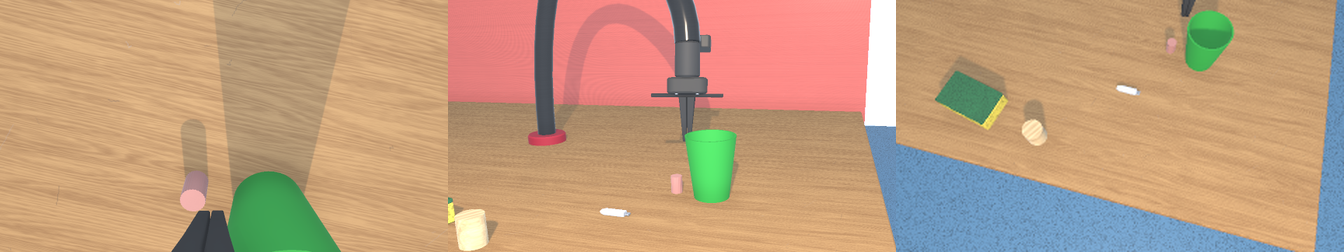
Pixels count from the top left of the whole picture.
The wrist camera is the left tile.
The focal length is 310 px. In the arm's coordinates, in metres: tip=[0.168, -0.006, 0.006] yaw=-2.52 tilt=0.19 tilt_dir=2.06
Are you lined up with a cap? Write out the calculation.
Cap: pixel (194, 191)
Spot straight below the gripper: (217, 152)
Offset right in the picture ≈ -0.015 m
Offset up in the picture ≈ -0.016 m
Picture right, in the arm's axes = (cos(yaw), sin(yaw)) = (cos(-2.52), sin(-2.52)) = (-0.813, -0.582)
Picture up, in the arm's axes = (-sin(yaw), cos(yaw)) = (0.582, -0.813)
Move = offset right * picture right + offset up * picture up = -0.015 * (-0.813, -0.582) + (-0.016) * (0.582, -0.813) = (0.003, 0.022) m
Goal = tip + move = (0.168, -0.006) + (0.003, 0.022) = (0.171, 0.016) m
Length of the move = sqrt(0.003^2 + 0.022^2) = 0.022 m
Lined up (within 0.02 m)? 0.022 >= 0.02, so no
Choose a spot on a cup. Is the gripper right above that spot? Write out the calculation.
Cup: pixel (275, 218)
Spot straight below the gripper: (217, 152)
Offset right in the picture ≈ 0.036 m
Offset up in the picture ≈ -0.008 m
Picture right, in the arm's axes = (cos(yaw), sin(yaw)) = (cos(-2.52), sin(-2.52)) = (-0.813, -0.582)
Picture up, in the arm's axes = (-sin(yaw), cos(yaw)) = (0.582, -0.813)
Move = offset right * picture right + offset up * picture up = 0.036 * (-0.813, -0.582) + (-0.008) * (0.582, -0.813) = (-0.034, -0.014) m
Goal = tip + move = (0.168, -0.006) + (-0.034, -0.014) = (0.134, -0.020) m
Length of the move = sqrt((-0.034)^2 + (-0.014)^2) = 0.037 m
Lined up (within 0.02 m)? 0.037 >= 0.02, so no
